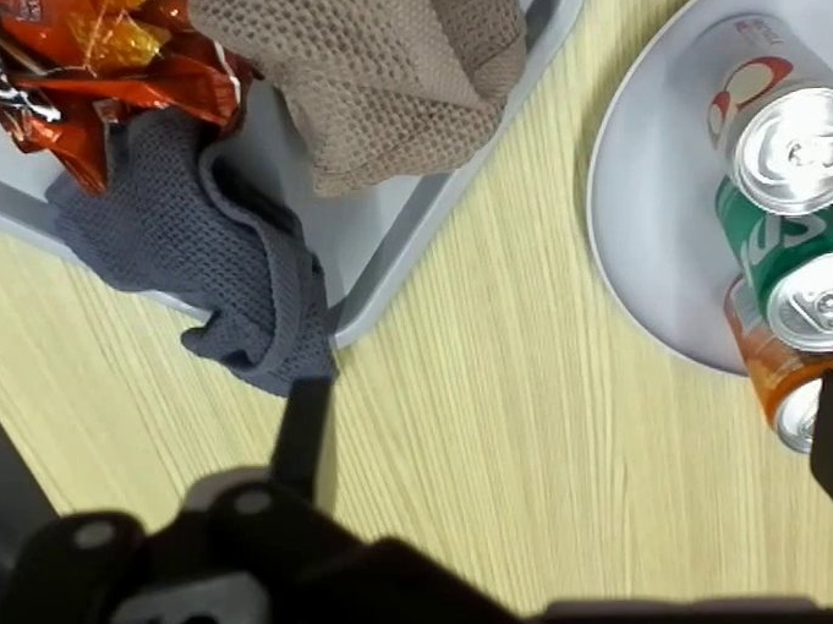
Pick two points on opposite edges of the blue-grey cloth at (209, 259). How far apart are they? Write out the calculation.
Real size ≈ 17.5 cm
Edges: (108, 158), (326, 376)
Apparent size = √((326 − 108)² + (376 − 158)²) = 308 px
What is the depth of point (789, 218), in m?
0.41
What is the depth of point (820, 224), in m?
0.40
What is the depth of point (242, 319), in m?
0.44
